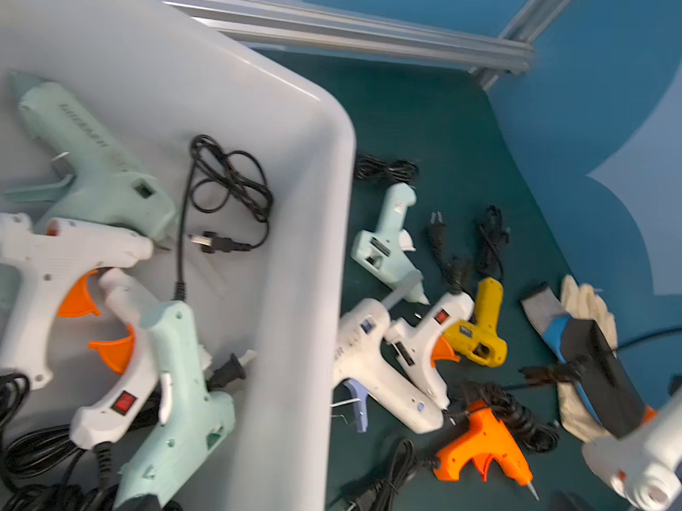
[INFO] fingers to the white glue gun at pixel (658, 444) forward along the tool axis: 12.1 centimetres
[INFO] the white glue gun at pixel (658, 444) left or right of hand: Right
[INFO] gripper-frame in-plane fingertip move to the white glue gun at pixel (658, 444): Right: 19.6 centimetres and down: 12.2 centimetres
